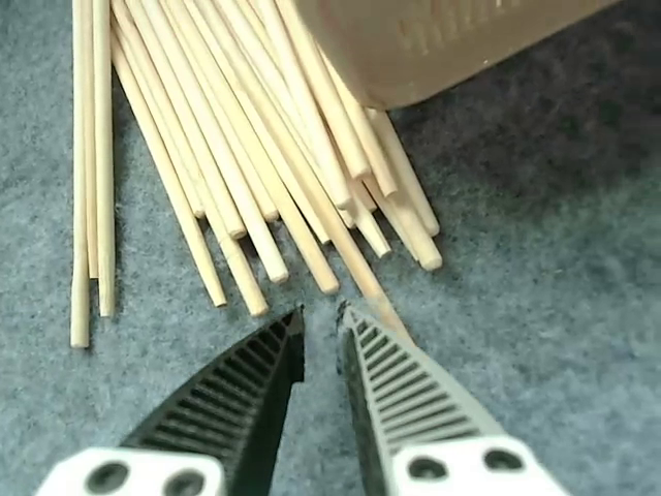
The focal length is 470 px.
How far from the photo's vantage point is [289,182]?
5.55 inches

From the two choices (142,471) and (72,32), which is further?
(72,32)

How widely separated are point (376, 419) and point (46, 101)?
0.535 ft

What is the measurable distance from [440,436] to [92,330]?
0.12 m

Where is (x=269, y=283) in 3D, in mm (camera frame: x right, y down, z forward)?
(-16, 12, 146)

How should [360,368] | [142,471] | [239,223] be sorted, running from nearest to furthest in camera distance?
[142,471], [360,368], [239,223]

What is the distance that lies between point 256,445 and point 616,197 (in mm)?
107

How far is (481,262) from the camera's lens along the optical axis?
130mm

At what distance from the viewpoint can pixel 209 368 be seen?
10.3 centimetres

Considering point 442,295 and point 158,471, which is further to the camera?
point 442,295

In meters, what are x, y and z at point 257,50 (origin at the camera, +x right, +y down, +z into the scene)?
(-0.019, -0.057, 0.139)

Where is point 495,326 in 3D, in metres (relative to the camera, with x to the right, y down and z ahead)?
(0.047, 0.022, 0.127)

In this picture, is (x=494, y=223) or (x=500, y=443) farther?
(x=494, y=223)

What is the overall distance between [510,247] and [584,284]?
2.0 centimetres

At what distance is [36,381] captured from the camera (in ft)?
0.53

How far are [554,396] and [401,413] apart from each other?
5.6 centimetres

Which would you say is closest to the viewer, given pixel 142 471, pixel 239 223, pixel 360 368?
pixel 142 471

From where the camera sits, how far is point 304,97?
0.428ft

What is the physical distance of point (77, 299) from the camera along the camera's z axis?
0.16 m

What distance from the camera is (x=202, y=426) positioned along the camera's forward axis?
0.09m

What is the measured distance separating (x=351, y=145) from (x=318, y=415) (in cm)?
7.8

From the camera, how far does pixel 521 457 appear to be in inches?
2.94

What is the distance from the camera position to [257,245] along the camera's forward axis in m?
0.14
